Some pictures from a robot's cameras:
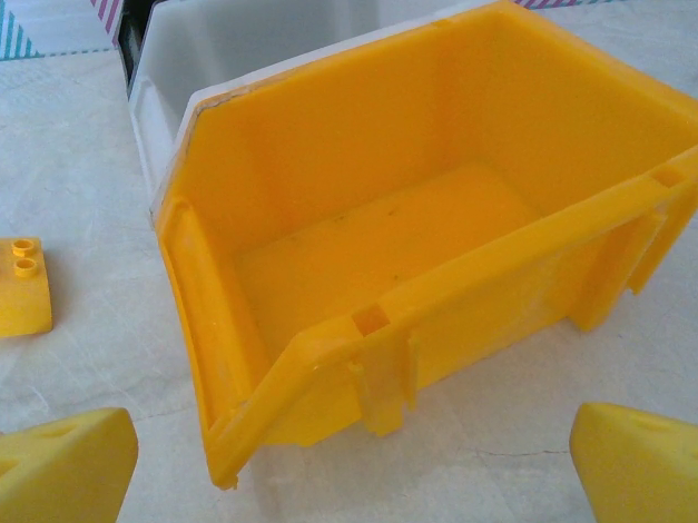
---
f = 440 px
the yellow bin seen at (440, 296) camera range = 10 cm
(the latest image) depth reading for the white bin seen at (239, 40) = 26 cm
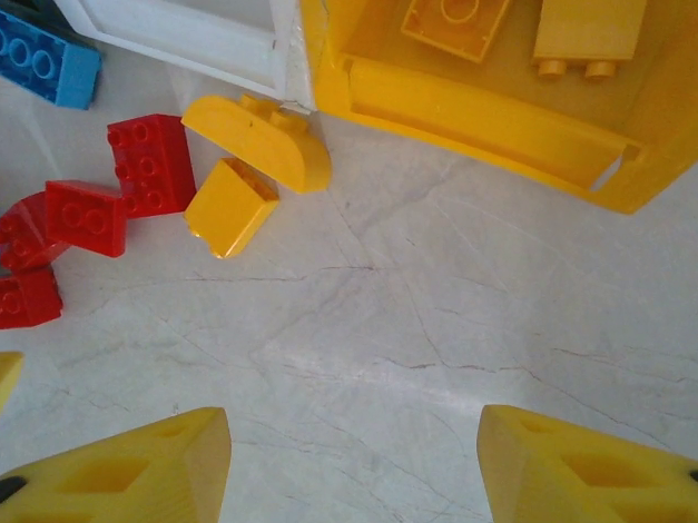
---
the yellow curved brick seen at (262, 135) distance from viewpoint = 18 cm
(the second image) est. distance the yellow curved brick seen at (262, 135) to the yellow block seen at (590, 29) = 12 cm
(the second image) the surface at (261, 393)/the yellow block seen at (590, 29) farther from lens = the surface at (261, 393)
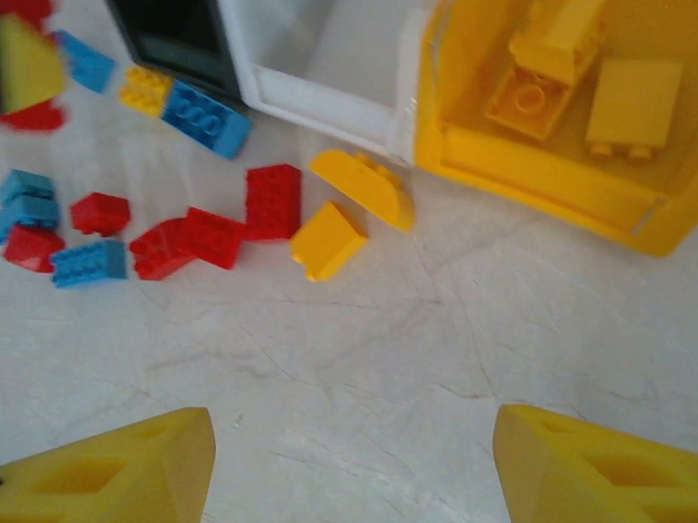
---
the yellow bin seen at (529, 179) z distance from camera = 19 cm
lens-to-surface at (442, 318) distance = 24 cm
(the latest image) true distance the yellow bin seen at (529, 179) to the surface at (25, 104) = 21 cm
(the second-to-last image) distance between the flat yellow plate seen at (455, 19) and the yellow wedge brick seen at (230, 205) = 12 cm
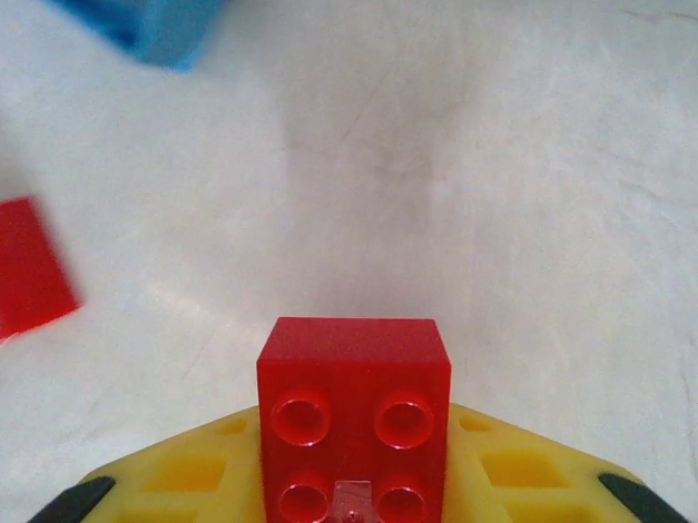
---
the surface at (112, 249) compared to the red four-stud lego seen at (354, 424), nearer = the red four-stud lego seen at (354, 424)
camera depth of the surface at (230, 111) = 10 cm
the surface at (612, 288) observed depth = 10 cm
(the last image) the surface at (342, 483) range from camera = 7 cm
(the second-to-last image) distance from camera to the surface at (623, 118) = 20 cm
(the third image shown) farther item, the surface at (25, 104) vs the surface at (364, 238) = the surface at (364, 238)
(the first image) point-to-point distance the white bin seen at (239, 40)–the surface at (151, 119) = 7 cm
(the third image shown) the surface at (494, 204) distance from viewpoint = 24 cm
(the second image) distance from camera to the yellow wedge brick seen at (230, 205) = 21 cm
